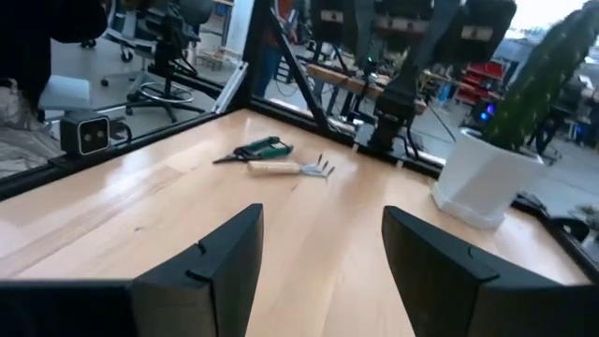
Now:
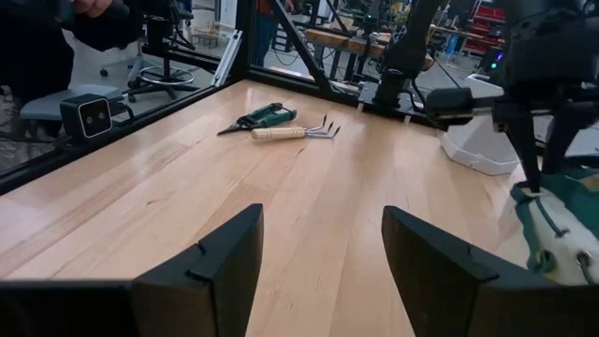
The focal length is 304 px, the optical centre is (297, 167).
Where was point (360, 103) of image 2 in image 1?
[355, 144]
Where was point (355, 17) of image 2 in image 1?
[356, 58]
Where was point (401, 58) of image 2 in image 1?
[396, 101]
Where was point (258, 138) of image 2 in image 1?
[253, 170]
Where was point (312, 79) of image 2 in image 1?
[310, 115]
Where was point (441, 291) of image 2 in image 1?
on the gripper
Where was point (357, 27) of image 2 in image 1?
[357, 68]
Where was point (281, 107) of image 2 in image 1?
[278, 141]
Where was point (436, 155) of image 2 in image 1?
[425, 204]
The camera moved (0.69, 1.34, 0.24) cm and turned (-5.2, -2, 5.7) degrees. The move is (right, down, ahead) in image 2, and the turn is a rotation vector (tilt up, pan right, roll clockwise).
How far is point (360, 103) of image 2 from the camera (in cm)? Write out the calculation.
Match in image 1: (355, 144)
Lens distortion: small
With the camera's turn undone = (355, 144) rotated by (5.2, 2, -5.7) degrees = (363, 109)
Disparity in y = 109 − 103 = 6 px, too small to triangulate
Depth by eye ≈ 68.5 cm
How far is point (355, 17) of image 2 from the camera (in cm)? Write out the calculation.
Match in image 1: (356, 58)
Lens distortion: small
With the camera's turn undone = (356, 58) rotated by (5.2, 2, -5.7) degrees = (357, 19)
Disparity in x = 357 − 355 = 2 px, too small to triangulate
Depth by eye ≈ 201.3 cm
